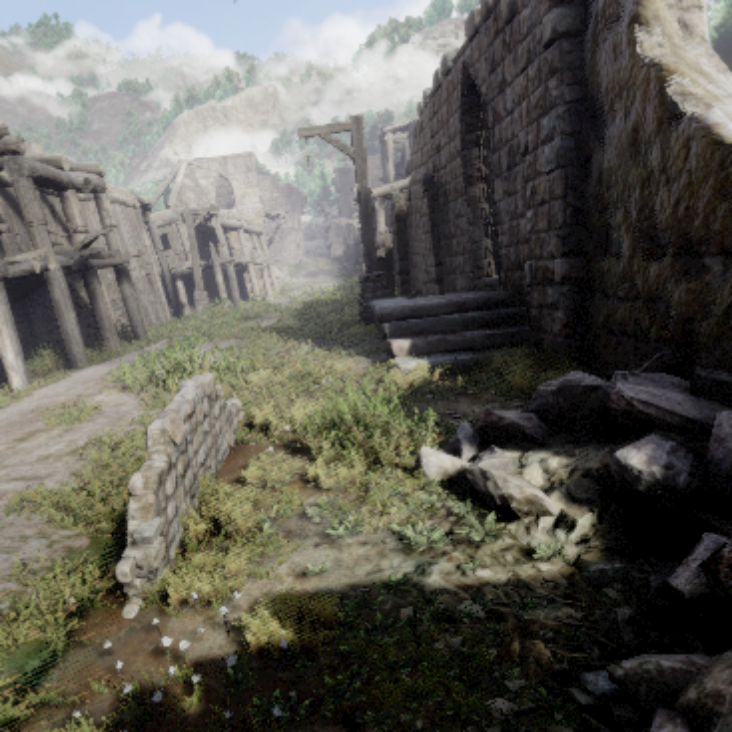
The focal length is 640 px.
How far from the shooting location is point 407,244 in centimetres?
2245

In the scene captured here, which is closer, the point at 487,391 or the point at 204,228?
the point at 487,391

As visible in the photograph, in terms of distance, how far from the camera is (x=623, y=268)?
7.67 meters

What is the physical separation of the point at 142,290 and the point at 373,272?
14.0 meters

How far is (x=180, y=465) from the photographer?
5188 mm

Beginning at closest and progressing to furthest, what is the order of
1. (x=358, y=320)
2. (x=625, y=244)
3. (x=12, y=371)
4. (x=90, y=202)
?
(x=625, y=244) < (x=12, y=371) < (x=358, y=320) < (x=90, y=202)

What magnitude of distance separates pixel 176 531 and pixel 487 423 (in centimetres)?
291

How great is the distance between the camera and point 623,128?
24.4ft

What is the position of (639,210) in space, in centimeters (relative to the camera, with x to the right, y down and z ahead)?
(277, -157, 723)

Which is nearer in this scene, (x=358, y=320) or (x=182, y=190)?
(x=358, y=320)

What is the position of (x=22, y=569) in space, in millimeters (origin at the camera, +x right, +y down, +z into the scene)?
(-2487, 1473, 4233)

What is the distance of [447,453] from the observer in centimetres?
584

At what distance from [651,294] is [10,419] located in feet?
28.3

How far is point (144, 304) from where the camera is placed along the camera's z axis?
1015 inches

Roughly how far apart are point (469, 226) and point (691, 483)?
433 inches

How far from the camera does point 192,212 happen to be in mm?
27853

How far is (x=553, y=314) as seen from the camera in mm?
9141

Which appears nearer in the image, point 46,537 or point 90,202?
point 46,537

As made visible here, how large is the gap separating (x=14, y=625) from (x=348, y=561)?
89.4 inches

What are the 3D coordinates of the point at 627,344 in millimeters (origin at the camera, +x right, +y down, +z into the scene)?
(2928, -211, 7828)

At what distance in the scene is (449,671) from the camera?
11.2 ft

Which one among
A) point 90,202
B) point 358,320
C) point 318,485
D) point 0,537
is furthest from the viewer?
point 90,202

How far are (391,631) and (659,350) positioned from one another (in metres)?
4.77
